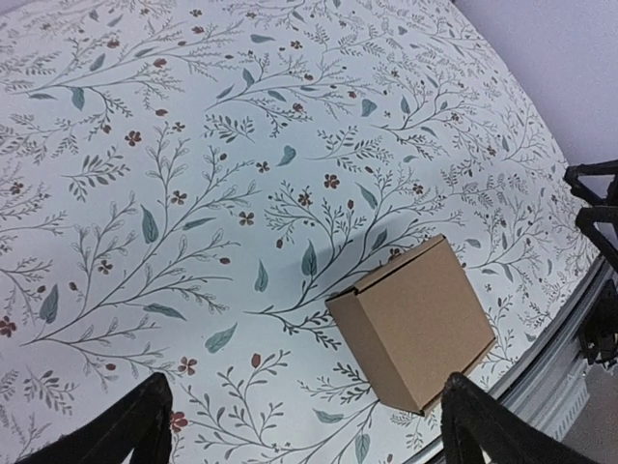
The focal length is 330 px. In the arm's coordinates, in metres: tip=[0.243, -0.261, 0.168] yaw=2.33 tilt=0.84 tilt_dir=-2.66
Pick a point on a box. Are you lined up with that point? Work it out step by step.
Box: pixel (412, 323)
Spot straight below the gripper: (245, 367)
Gap right in the picture: about 0.114 m
Gap up in the picture: about 0.033 m
Picture right, in the arm's axes = (cos(yaw), sin(yaw)) = (cos(2.33), sin(2.33)) = (-0.688, 0.725)
Picture up, in the arm's axes = (-sin(yaw), cos(yaw)) = (-0.725, -0.688)
Move = gap right * picture right + gap up * picture up = 0.114 * (-0.688, 0.725) + 0.033 * (-0.725, -0.688) = (-0.102, 0.060) m
Target = tip + move = (0.243, -0.261) + (-0.102, 0.060) = (0.141, -0.201) m
Length of the move = sqrt((-0.102)^2 + 0.060^2) = 0.118 m
Lined up (within 0.02 m)? 0.118 >= 0.02, so no
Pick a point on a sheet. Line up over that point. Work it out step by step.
Sheet: pixel (215, 161)
Spot straight below the gripper: (245, 367)
Gap right in the picture: about -0.039 m
Gap up in the picture: about 0.177 m
Picture right, in the arm's axes = (cos(yaw), sin(yaw)) = (cos(2.33), sin(2.33)) = (-0.688, 0.725)
Picture up, in the arm's axes = (-sin(yaw), cos(yaw)) = (-0.725, -0.688)
Move = gap right * picture right + gap up * picture up = -0.039 * (-0.688, 0.725) + 0.177 * (-0.725, -0.688) = (-0.101, -0.150) m
Target = tip + move = (0.243, -0.261) + (-0.101, -0.150) = (0.142, -0.411) m
Length of the move = sqrt((-0.101)^2 + (-0.150)^2) = 0.181 m
Lined up before the move (within 0.02 m)? 0.181 >= 0.02, so no
